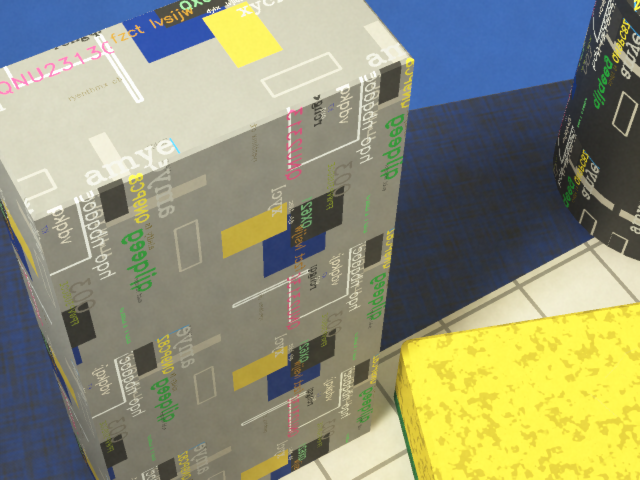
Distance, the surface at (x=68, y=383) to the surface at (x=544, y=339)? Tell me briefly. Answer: Around 0.152 meters, point to point.
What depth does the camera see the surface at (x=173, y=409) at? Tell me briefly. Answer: Somewhere near 0.322 meters.
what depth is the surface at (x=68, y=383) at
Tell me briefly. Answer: 0.325 meters or so.
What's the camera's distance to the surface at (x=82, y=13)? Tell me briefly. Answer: 1.570 meters, roughly.
